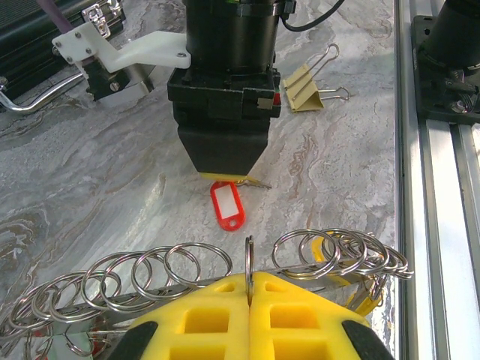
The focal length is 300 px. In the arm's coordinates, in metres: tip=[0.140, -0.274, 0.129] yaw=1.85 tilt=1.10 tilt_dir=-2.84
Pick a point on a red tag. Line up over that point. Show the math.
Red tag: at (227, 204)
Where the gripper would land: (256, 347)
Error right in the picture ≈ -0.021 m
Error up in the picture ≈ 0.103 m
Picture right, in the arm's axes = (cos(yaw), sin(yaw)) = (cos(1.85), sin(1.85)) = (-0.276, 0.961)
Picture up, in the arm's axes = (-sin(yaw), cos(yaw)) = (-0.961, -0.276)
Move = error right × picture right + error up × picture up = -0.021 × (-0.276, 0.961) + 0.103 × (-0.961, -0.276) = (-0.093, -0.049) m
New position = tip + move = (0.140, -0.274) + (-0.093, -0.049) = (0.047, -0.323) m
Distance to move = √((-0.093)² + (-0.049)²) = 0.105 m
Lined up to begin with (within 0.02 m)? 0.105 ≥ 0.02, so no
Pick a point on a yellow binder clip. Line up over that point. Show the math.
Yellow binder clip: at (307, 79)
Where the gripper would land: (256, 347)
Error right in the picture ≈ 0.058 m
Error up in the picture ≈ 0.237 m
Picture right, in the arm's axes = (cos(yaw), sin(yaw)) = (cos(1.85), sin(1.85)) = (-0.276, 0.961)
Picture up, in the arm's axes = (-sin(yaw), cos(yaw)) = (-0.961, -0.276)
Move = error right × picture right + error up × picture up = 0.058 × (-0.276, 0.961) + 0.237 × (-0.961, -0.276) = (-0.244, -0.010) m
New position = tip + move = (0.140, -0.274) + (-0.244, -0.010) = (-0.104, -0.284) m
Distance to move = √((-0.244)² + (-0.010)²) = 0.244 m
Lined up to begin with (within 0.02 m)? 0.244 ≥ 0.02, so no
